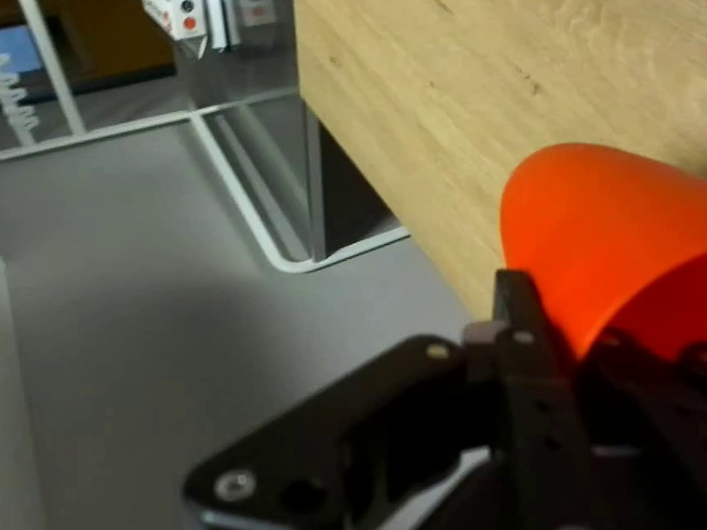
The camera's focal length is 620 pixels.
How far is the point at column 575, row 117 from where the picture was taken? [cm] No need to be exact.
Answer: Approximately 37 centimetres.
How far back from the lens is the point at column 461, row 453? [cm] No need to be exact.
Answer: It's about 13 centimetres away.
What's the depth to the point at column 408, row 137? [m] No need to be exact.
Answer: It's 0.58 metres away.
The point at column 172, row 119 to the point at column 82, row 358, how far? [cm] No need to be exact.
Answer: approx 66 centimetres
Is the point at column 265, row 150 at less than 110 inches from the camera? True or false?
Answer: True
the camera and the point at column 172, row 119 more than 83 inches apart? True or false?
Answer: False
